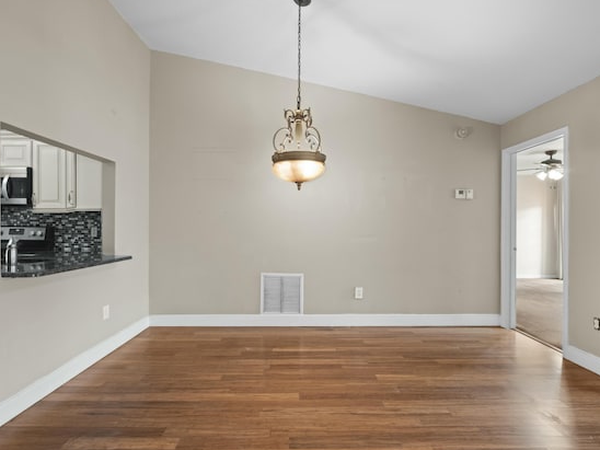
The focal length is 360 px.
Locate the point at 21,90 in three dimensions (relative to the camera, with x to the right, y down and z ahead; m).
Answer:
(-1.71, -0.83, 2.17)

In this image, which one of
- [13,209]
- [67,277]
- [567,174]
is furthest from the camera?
[13,209]

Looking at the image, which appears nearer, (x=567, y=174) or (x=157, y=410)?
(x=157, y=410)

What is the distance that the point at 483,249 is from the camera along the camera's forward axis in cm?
421

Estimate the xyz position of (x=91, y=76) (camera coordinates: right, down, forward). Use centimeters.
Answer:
(-172, -123, 292)

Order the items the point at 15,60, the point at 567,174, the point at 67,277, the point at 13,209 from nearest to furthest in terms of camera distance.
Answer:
the point at 15,60 → the point at 67,277 → the point at 567,174 → the point at 13,209

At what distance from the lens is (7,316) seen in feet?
6.83

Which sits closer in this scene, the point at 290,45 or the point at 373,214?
the point at 290,45

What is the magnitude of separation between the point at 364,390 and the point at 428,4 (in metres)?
2.74

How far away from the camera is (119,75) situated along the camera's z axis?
338cm

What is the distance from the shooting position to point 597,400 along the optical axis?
2428 millimetres

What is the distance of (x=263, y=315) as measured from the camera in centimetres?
411

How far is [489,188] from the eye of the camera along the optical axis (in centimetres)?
421

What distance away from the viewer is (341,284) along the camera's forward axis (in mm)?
4148

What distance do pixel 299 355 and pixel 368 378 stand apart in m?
0.71

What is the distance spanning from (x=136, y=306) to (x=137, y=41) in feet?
9.15

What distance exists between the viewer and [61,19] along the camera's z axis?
99.7 inches

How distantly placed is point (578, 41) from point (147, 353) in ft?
13.8

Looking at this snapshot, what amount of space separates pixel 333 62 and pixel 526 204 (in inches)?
288

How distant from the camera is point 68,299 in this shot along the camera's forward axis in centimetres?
265

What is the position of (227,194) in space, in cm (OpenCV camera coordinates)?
(-84, -35, 408)

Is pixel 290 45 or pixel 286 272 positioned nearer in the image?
pixel 290 45

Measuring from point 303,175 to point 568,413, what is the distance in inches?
92.4
